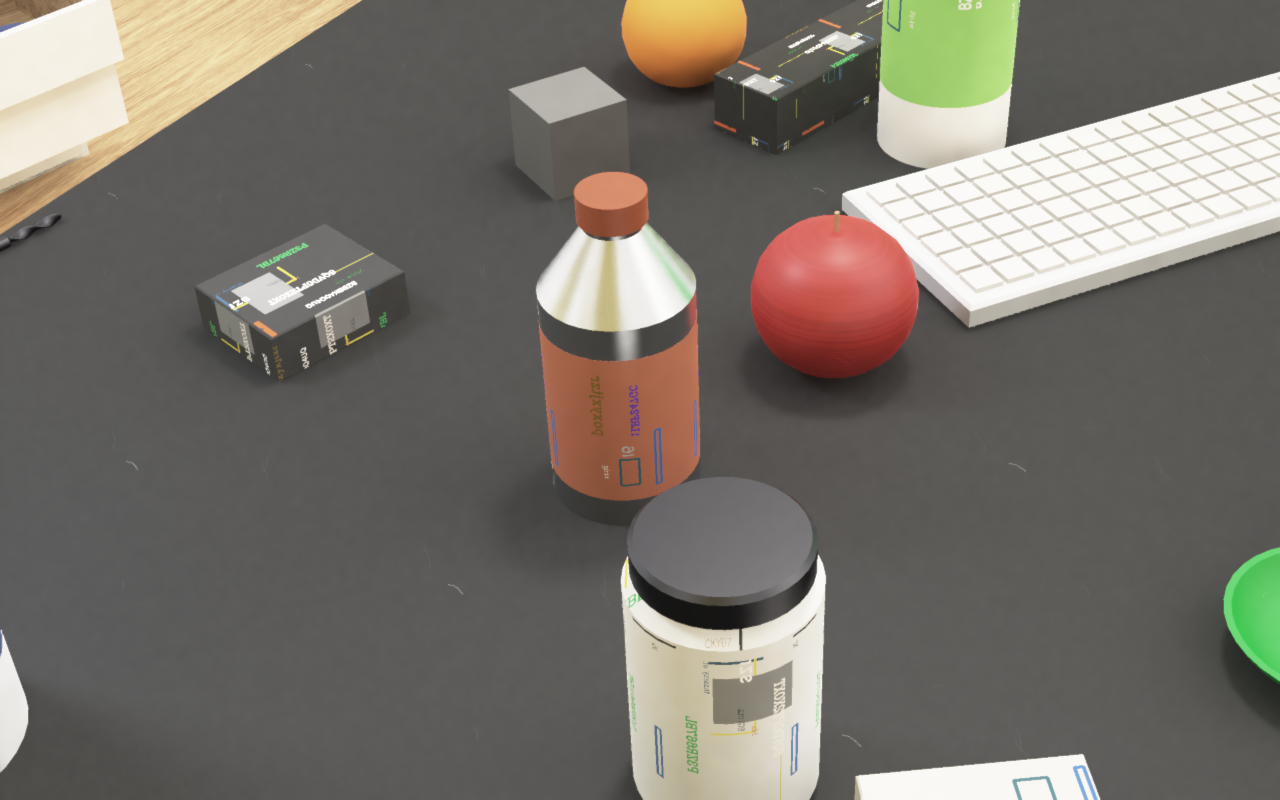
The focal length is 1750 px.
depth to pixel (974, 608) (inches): 28.8
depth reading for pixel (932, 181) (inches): 38.4
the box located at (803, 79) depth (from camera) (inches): 40.6
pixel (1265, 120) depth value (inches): 39.9
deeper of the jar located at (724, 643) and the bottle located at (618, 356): bottle
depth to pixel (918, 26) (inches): 38.2
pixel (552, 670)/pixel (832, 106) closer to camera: pixel (552, 670)
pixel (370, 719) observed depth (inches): 27.3
